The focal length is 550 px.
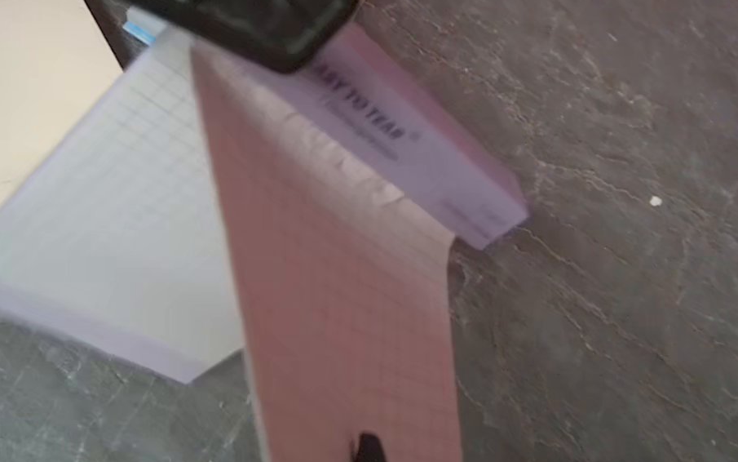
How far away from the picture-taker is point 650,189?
0.312 m

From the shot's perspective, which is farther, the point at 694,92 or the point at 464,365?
the point at 694,92

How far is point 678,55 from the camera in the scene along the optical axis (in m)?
0.347

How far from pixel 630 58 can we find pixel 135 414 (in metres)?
0.321

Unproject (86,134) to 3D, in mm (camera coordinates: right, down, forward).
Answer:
(-47, -15, 88)

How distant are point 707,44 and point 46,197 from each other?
39.7 centimetres

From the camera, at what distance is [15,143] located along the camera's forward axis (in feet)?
0.683

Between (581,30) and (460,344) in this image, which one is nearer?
(460,344)

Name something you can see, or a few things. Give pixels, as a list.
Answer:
- lavender page [347, 317]

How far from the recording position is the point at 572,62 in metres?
0.321

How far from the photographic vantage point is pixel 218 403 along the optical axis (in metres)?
0.222

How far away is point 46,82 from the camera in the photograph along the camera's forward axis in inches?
8.52

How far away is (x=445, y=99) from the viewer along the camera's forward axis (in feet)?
0.945

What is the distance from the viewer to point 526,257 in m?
0.278

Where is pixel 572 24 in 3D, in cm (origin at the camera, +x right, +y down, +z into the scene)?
(12.3, -11.8, 32.9)

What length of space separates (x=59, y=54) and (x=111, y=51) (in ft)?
0.067

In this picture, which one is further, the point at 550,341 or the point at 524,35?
the point at 524,35
